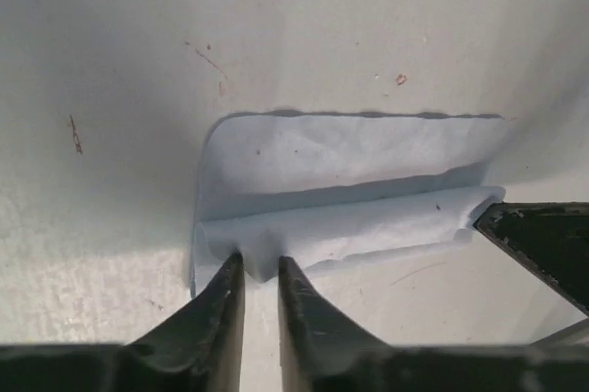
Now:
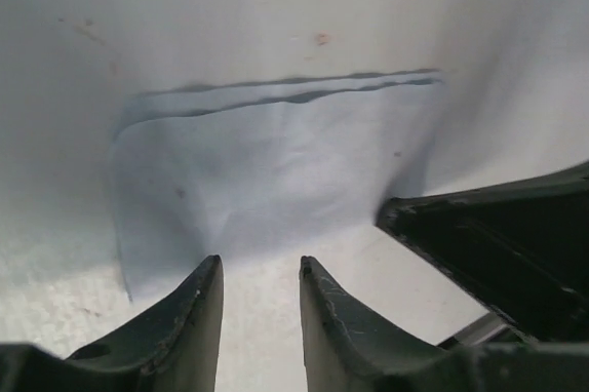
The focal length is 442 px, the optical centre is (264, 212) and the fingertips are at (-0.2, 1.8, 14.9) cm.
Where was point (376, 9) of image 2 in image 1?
[451, 58]
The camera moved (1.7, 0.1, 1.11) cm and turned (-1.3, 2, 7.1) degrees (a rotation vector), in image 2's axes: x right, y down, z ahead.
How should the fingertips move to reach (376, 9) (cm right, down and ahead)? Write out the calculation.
Match in image 1: (451, 58)
Lens distortion: small
Without the rotation = (451, 58) rotated by (1.3, -2, -7.1) degrees = (414, 28)
Parallax in x = 414 - 376 = 38 px
Pixels from centre = 414 - 264 = 150 px
Depth = (focal length × move right - pixels from centre × move ahead) / parallax = (442 × 1.7 - 150 × 1.11) / 38 = (751.4 - 166.5) / 38 = 584.9 / 38 = 15.4 cm
Right of the camera = (x - centre x) × depth / focal length = (376 - 264) × 15.4 / 442 = 3.9 cm
Down from the camera = (y - centre y) × depth / focal length = (9 - 212) × 15.4 / 442 = -7.1 cm
From the fingertips = (right, down, depth) - fingertips = (3.9, -7.1, 15.4) - (-0.2, 1.8, 14.9) = (4.1, -8.9, 0.5) cm
Between the fingers? no
